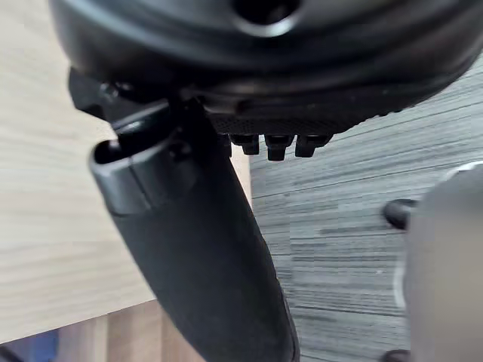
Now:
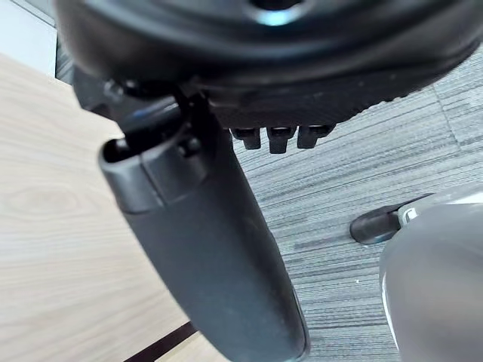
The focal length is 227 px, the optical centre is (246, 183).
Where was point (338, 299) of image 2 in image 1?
[357, 285]
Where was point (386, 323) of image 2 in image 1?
[401, 315]
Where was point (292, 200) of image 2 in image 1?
[325, 186]
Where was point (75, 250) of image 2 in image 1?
hidden
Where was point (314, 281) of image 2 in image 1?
[335, 266]
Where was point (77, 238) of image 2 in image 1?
hidden
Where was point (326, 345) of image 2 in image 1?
[337, 327]
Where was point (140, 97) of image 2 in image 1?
on the gripper
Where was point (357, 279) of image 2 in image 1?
[379, 270]
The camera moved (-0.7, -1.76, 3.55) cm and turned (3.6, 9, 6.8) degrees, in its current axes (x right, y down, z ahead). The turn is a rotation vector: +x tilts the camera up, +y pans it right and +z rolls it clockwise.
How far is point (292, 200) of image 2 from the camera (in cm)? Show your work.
Same point in image 1: (325, 186)
Lens distortion: small
With the camera's turn undone = (325, 186) rotated by (-3.6, -9, -6.8) degrees = (288, 193)
Shift in y = 193 - 200 = -7 px, too small to triangulate
Depth: about 60.6 cm
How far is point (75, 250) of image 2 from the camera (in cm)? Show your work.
Same point in image 1: hidden, so can't triangulate
Depth: about 30.3 cm
